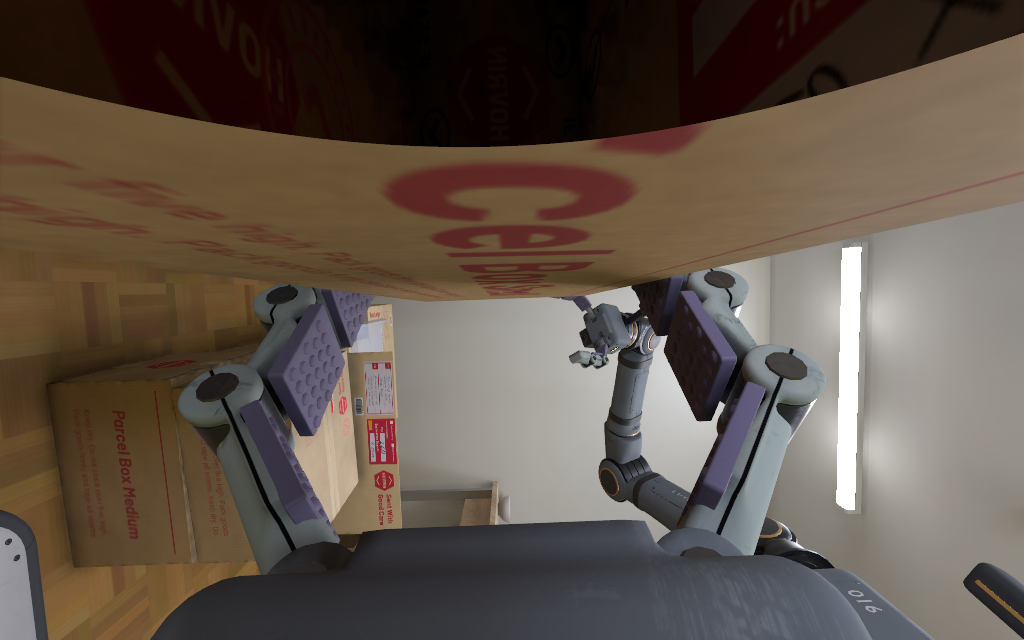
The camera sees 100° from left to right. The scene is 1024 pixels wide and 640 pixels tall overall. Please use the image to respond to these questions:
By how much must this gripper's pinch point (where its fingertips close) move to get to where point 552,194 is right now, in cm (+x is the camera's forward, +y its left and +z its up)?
(-11.3, -0.6, -0.6)

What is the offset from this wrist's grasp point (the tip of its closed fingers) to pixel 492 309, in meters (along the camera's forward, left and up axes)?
(2.383, 0.111, 0.047)

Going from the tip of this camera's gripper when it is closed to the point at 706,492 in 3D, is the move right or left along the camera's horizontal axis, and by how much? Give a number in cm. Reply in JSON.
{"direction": "right", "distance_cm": 3.5}

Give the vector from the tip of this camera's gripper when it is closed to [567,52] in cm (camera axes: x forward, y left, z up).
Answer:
(9.0, -3.3, 12.9)

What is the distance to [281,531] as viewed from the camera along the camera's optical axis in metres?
0.070

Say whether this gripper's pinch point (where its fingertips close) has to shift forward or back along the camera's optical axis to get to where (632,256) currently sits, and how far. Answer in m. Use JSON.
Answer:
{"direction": "back", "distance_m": 0.079}

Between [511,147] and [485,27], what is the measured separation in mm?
258

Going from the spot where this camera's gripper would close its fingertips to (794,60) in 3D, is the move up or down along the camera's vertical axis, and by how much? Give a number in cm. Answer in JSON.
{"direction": "up", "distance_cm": 2.4}

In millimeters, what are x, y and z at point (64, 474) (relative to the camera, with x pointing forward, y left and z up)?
(910, 947, -327)

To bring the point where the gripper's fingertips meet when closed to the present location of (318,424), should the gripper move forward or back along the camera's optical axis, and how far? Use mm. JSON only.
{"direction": "back", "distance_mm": 34}

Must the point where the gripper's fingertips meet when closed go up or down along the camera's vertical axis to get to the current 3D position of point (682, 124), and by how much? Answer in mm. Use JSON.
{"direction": "up", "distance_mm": 33}

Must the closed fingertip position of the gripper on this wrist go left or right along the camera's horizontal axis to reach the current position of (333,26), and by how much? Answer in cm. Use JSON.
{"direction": "left", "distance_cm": 4.7}

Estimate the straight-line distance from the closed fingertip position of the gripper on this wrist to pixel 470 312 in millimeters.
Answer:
2396

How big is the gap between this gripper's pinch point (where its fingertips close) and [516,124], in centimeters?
12.8

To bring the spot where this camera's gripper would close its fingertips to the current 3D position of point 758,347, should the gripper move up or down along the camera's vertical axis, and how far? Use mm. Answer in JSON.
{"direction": "down", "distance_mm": 20}

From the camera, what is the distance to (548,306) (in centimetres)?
252.4

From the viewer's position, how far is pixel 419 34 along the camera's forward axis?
229mm

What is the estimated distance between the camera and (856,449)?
1.892m

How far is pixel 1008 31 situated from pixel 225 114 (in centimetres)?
9.8

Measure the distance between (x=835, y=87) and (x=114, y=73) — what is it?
0.296ft
